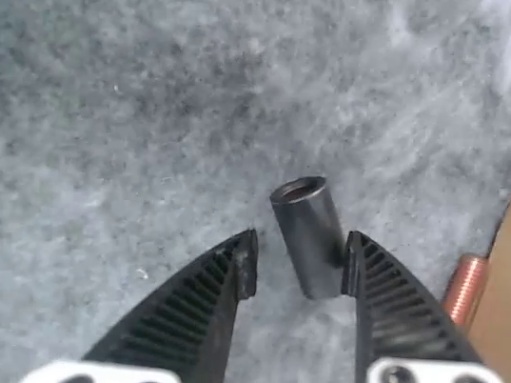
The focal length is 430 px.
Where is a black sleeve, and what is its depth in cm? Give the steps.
Location: (310, 259)
Endpoints: (294, 180), (334, 296)
Size in the image = √((334 − 294)² + (296 − 180)²) = 123 px
Real size ≈ 3.6 cm
Depth = focal length × real size ÷ size in the image = 430 × 3.6 ÷ 123 = 12.6 cm
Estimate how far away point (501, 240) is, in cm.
15.5
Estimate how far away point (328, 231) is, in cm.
12.2
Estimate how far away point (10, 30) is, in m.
0.109
